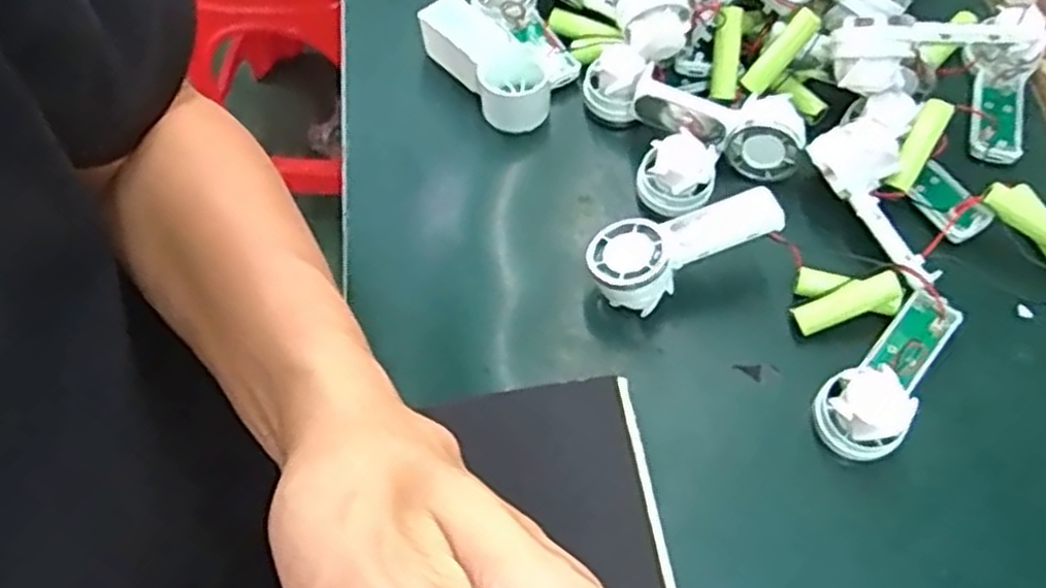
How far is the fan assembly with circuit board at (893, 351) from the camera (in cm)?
38.4
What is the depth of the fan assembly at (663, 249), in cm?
40.4
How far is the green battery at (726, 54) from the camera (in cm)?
45.7
